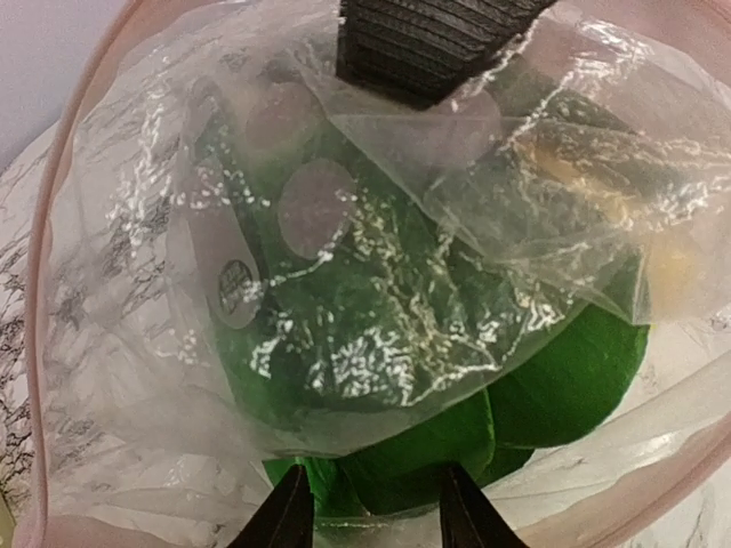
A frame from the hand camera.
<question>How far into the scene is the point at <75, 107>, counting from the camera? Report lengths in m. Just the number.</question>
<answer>0.331</answer>
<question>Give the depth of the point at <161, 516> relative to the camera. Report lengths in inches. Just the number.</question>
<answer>5.1</answer>
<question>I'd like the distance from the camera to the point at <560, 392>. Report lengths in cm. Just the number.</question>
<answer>8.6</answer>
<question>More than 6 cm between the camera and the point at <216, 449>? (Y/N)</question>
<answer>Y.</answer>
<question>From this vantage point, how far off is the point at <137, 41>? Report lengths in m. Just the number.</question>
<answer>0.340</answer>
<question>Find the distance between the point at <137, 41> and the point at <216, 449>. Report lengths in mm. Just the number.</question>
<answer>462</answer>
